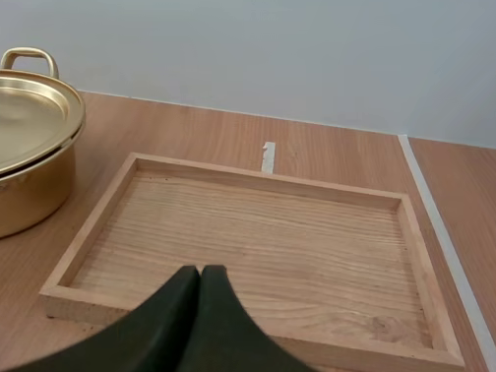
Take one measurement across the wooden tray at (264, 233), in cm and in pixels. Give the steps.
True span ~ 26.0 cm
Edge pixels: (79, 232), (440, 292)
Span in pixels = sqrt((440 - 79)**2 + (292 - 232)**2) = 366 px
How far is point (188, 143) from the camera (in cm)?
42.3
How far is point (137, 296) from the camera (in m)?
0.256
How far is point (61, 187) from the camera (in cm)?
31.3
